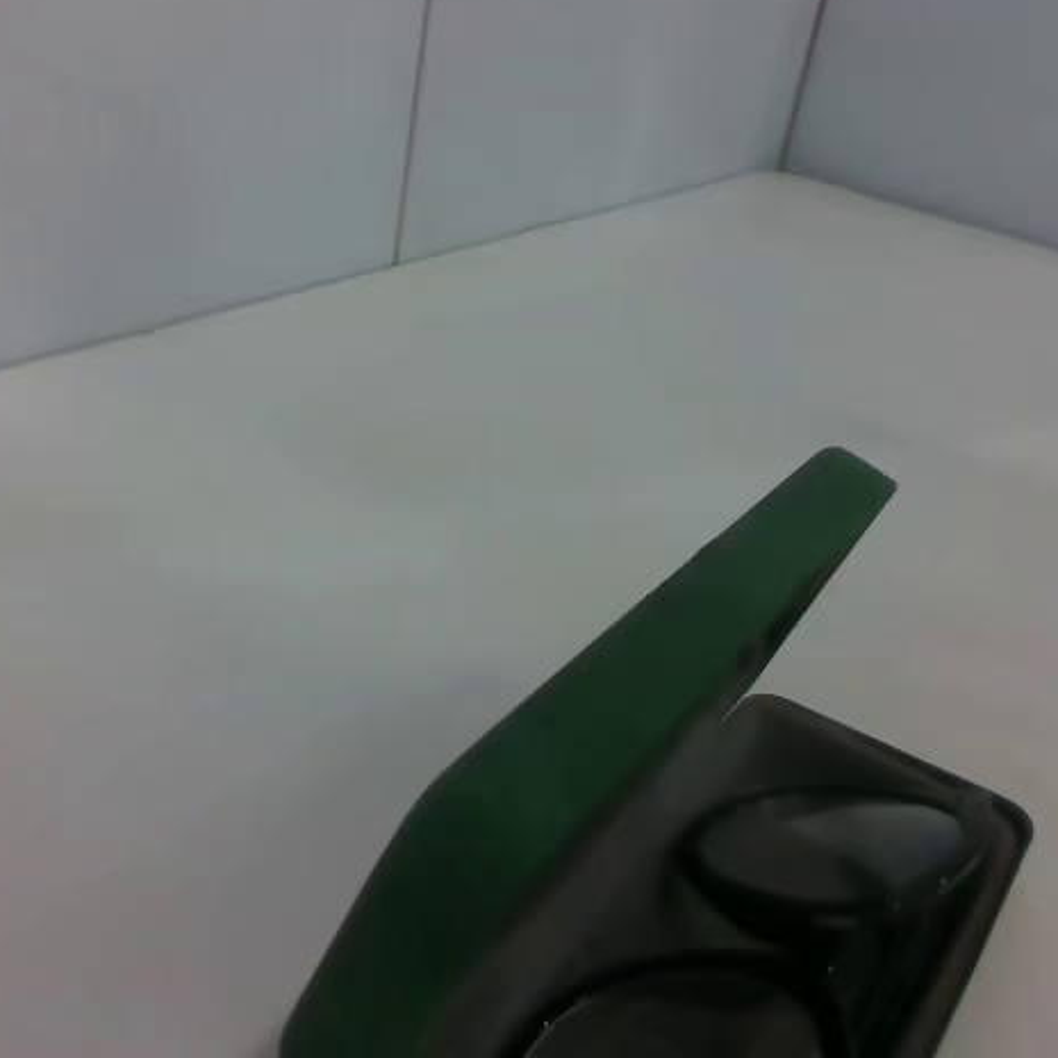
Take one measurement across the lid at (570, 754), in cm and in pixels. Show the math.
Physical span ≈ 1.8 cm
Edges: (519, 708), (622, 801)
Span in pixels = √((622 − 519)² + (801 − 708)²) = 139 px
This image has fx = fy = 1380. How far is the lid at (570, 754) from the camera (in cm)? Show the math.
Depth = focal length × physical span ÷ span in pixels = 1380 × 1.8 ÷ 139 = 17.9 cm
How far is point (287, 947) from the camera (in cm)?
24.9
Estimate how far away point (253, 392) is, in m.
0.458
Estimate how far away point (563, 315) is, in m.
0.568
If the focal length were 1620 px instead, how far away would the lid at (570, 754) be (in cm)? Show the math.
Depth = focal length × physical span ÷ span in pixels = 1620 × 1.8 ÷ 139 = 21.0 cm
